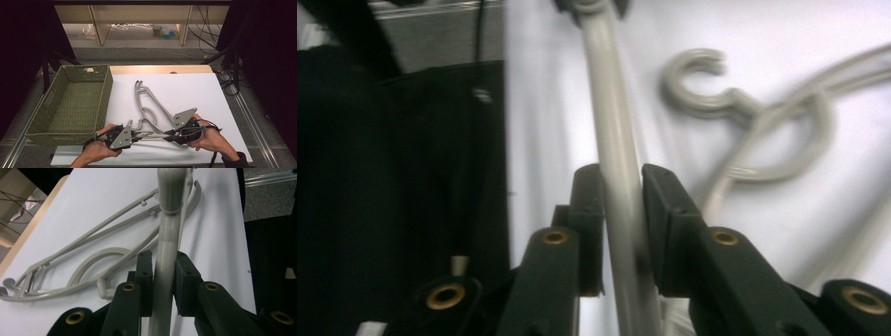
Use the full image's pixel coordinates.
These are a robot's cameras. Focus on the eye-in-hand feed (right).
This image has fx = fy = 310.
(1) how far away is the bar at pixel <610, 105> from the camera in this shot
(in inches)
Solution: about 4.5 in
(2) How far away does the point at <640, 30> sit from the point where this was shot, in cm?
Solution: about 29.5 cm
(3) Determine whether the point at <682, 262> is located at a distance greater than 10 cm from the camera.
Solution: no
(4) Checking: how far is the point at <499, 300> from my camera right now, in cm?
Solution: about 6.0 cm
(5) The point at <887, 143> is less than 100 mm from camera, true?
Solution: no
